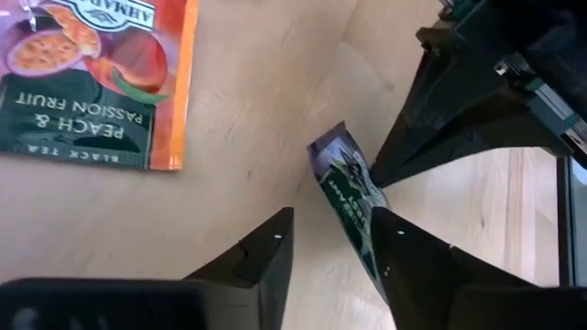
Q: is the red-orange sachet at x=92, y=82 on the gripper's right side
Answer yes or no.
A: No.
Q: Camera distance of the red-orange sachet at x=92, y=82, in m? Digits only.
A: 0.100
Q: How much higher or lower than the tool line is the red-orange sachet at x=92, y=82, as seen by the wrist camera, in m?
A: 0.048 up
